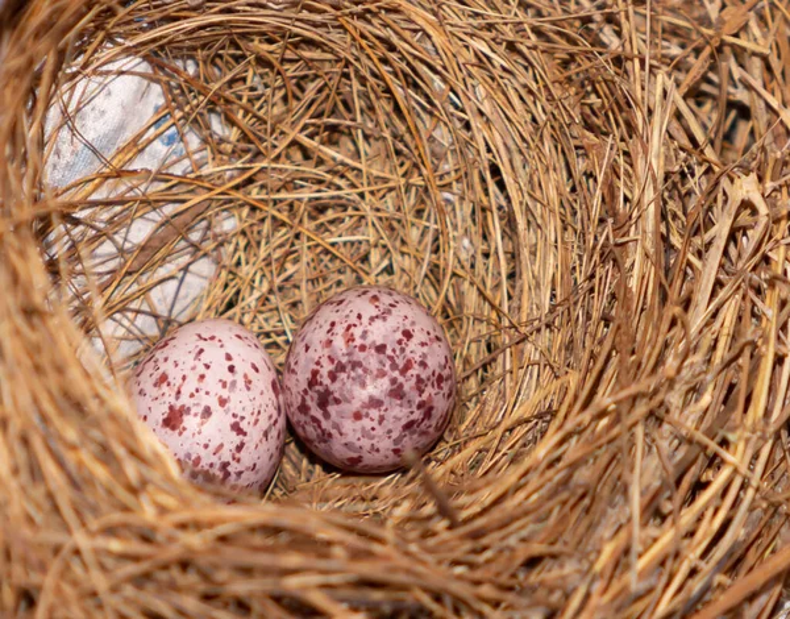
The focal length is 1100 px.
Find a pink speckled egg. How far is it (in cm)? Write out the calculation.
Position in the image: (369, 379)
Edges: (353, 470), (386, 289)
Size in the image = sqrt((386 - 353)**2 + (470 - 289)**2) = 184 px
Real size ~ 1.7 cm
Depth = focal length * real size / size in the image = 1100 * 1.7 / 184 = 10.2 cm
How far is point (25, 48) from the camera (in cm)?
8.8
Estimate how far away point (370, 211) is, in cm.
11.4
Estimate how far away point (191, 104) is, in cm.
10.9
